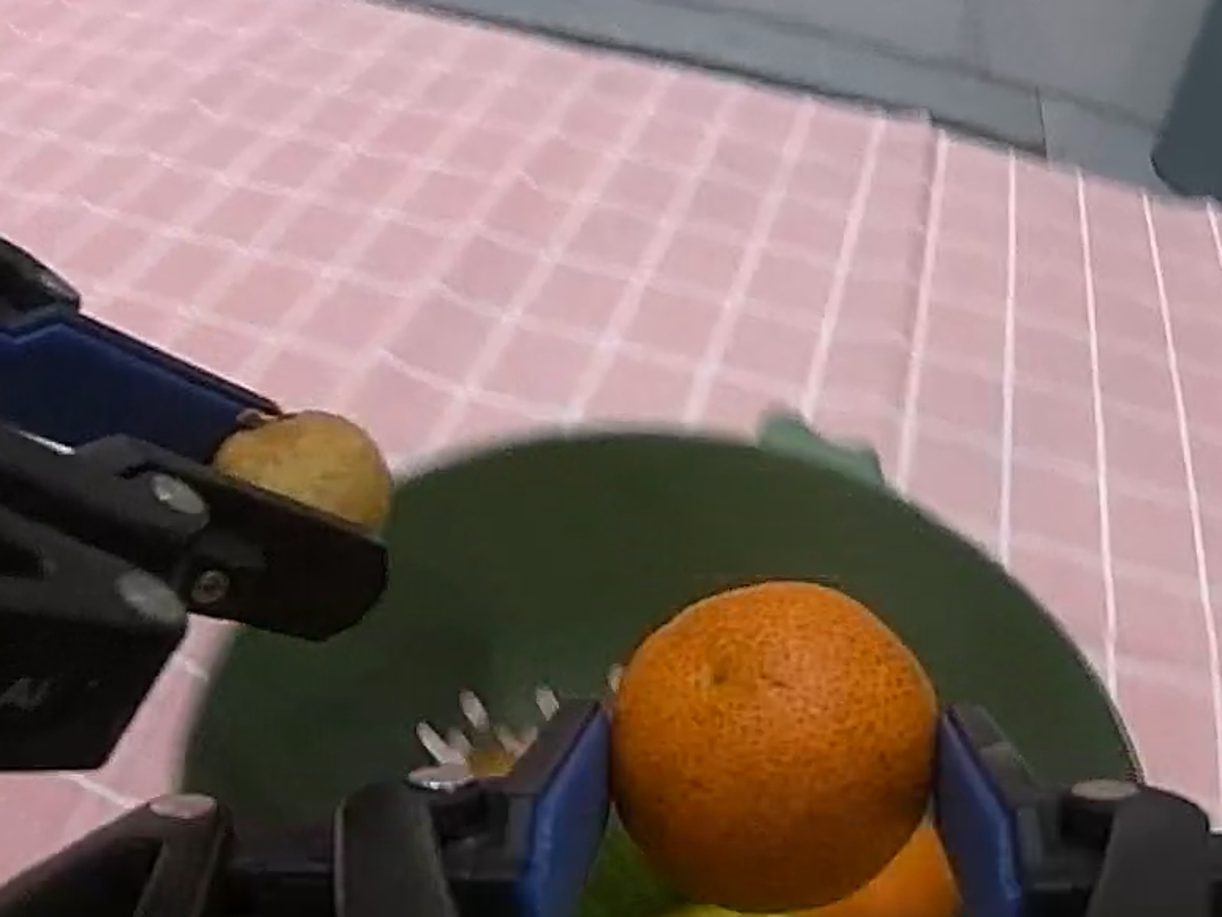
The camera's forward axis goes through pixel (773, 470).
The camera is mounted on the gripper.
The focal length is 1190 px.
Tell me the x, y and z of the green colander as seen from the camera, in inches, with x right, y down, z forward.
[-2.4, 1.1, 11.5]
